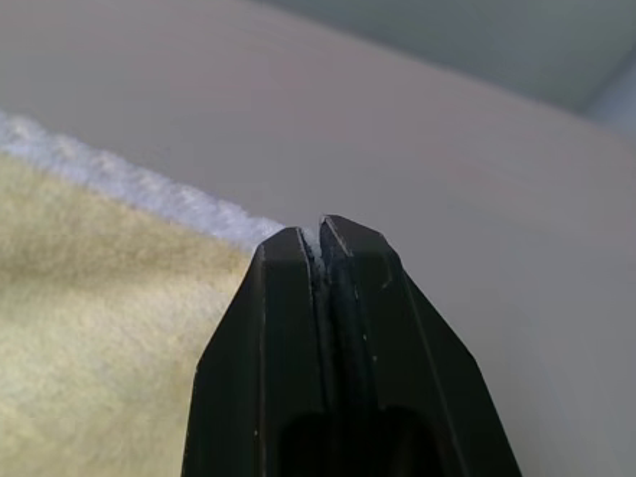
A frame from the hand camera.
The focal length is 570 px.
Input: Is the surface at <290, 333> nearer than 10 centimetres to the camera or not? (yes/no)
Output: Yes
Input: Distance of the surface at <287, 371> from the lens, in centimetres?
Output: 6.4 centimetres
Input: Depth of the surface at <411, 345> from the viewer, in centimetres?
Output: 6.8 centimetres
Input: Please report the distance between the lens and the surface at <388, 314>. (Unit: centimetres)
Output: 7.1 centimetres
Input: how far apart the surface at <388, 314> and the surface at <287, 371>
(Unit: centimetres)
Output: 1.5 centimetres
